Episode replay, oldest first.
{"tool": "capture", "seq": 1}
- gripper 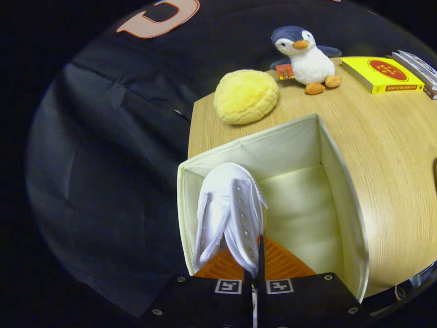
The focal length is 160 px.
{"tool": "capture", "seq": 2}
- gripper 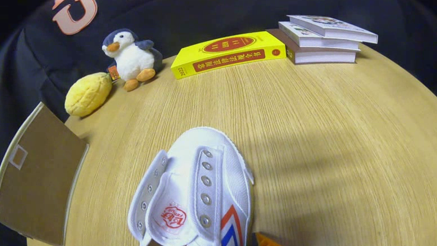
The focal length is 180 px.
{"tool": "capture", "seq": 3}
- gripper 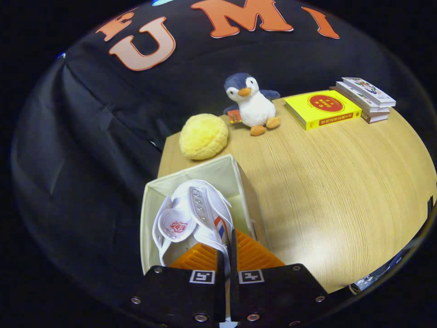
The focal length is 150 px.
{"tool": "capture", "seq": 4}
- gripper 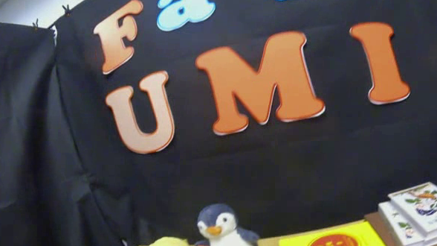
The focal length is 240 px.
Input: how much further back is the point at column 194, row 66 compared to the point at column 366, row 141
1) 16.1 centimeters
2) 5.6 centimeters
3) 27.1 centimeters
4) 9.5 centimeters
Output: 1
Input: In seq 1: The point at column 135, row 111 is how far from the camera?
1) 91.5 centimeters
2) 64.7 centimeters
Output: 2
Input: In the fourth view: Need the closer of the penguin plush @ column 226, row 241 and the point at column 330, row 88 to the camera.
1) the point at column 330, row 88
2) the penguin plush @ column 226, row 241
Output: 2
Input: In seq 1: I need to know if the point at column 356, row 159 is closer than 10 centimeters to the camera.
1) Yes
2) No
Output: 2
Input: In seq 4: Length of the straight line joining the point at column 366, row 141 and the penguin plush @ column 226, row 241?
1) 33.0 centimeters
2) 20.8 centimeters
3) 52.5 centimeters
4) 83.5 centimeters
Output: 3
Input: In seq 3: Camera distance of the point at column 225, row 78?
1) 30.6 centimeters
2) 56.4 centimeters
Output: 2
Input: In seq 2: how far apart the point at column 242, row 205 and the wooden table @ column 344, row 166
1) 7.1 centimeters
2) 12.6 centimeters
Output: 2
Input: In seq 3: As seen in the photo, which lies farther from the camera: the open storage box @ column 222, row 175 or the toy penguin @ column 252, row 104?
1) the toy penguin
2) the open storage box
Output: 1
